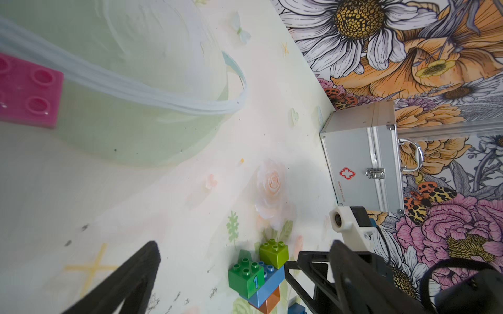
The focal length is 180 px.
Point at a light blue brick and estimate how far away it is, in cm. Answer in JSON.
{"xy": [275, 275], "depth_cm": 24.0}
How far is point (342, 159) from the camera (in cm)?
49.3
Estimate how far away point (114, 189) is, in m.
0.143
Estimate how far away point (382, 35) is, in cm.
38.8
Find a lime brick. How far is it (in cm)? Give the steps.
Position in the image: (273, 250)
Endpoints: (260, 246), (288, 259)
Size in pixels = √((288 − 260)² + (259 − 246)²) = 31 px
True size ≈ 4.4 cm
Depth = focal length × true size / size in pixels = 180 × 4.4 / 31 = 25.5 cm
